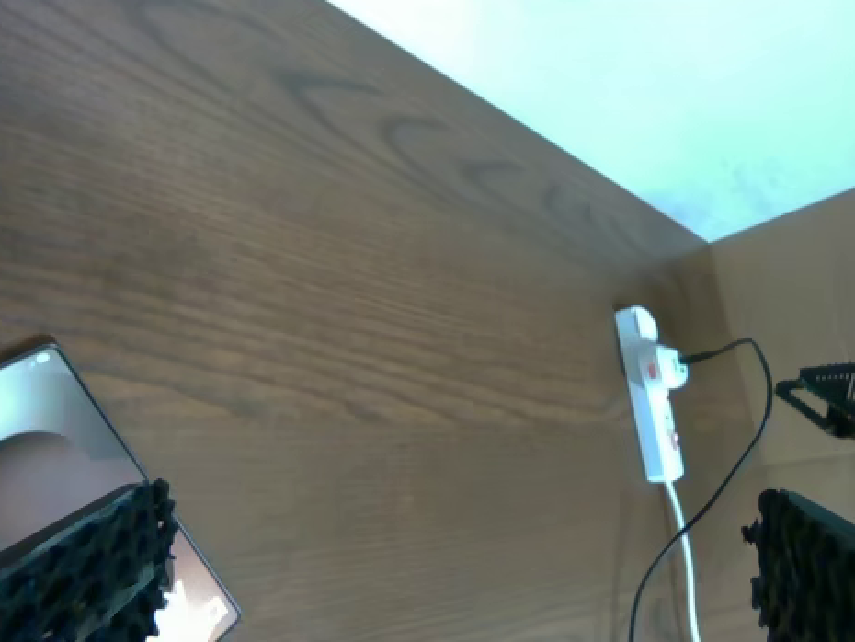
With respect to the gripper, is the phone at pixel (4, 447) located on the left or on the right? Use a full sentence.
From the hand's current position, the phone at pixel (4, 447) is to the left.

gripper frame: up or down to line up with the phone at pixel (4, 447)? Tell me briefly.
It's down in the gripper's frame.

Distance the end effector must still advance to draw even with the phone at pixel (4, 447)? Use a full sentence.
Projected onto the approach axis, the distance from the fingertips to the phone at pixel (4, 447) comes to 5.1 inches.

